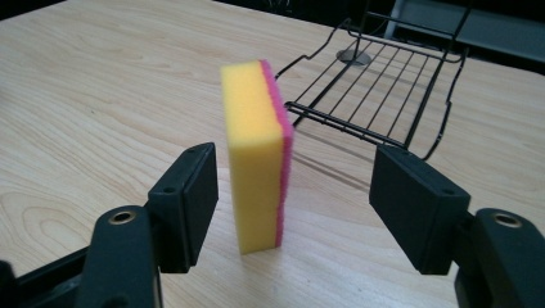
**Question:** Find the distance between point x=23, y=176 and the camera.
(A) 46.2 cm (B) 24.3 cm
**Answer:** (B) 24.3 cm

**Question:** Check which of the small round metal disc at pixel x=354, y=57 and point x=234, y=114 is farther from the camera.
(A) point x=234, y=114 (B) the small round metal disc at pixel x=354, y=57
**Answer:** (B) the small round metal disc at pixel x=354, y=57

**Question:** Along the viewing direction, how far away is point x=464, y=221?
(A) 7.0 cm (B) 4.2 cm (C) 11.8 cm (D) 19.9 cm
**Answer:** (A) 7.0 cm

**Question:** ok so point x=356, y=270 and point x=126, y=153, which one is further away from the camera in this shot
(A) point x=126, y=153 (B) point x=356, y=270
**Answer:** (A) point x=126, y=153

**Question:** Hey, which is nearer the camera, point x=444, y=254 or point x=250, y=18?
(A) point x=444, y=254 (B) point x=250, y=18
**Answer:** (A) point x=444, y=254

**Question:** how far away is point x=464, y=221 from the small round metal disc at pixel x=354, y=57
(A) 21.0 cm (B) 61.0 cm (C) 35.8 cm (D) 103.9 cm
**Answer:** (C) 35.8 cm

